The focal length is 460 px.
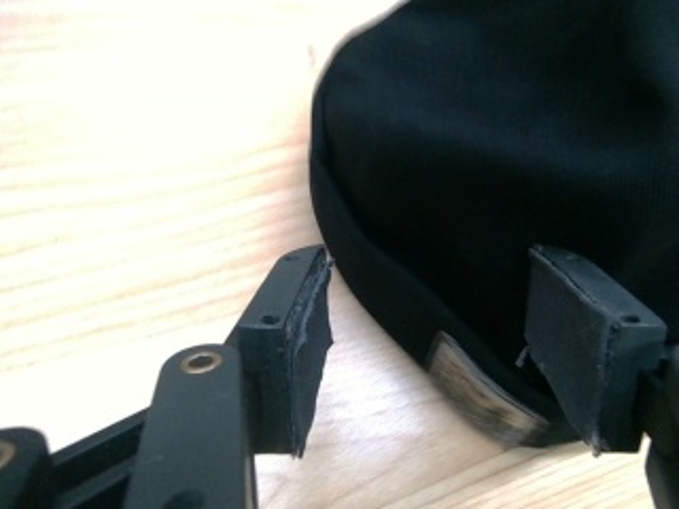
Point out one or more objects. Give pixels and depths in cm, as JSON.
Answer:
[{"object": "black cap", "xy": [593, 160], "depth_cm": 8.5}, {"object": "small pale label", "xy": [474, 387], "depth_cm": 11.6}]

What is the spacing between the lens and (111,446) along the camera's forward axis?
0.067 m

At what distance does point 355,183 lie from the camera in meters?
0.138

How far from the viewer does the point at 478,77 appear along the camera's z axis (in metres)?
0.118

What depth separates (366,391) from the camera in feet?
0.469

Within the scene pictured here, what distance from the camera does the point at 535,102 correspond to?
0.336ft

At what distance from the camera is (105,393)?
0.143 meters

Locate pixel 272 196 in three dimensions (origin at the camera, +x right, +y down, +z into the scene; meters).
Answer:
(-0.026, -0.023, 0.183)

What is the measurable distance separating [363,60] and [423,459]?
0.409ft

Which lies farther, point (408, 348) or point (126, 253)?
point (126, 253)

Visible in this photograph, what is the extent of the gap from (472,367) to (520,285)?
0.024m

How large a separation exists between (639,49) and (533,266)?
48mm

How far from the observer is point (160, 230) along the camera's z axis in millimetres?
174

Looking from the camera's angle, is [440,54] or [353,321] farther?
[353,321]

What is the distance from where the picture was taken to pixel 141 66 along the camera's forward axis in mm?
223

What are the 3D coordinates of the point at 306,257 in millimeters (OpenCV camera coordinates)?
(-7, 1, 100)

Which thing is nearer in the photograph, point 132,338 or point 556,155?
point 556,155

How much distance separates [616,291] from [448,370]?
0.192 feet
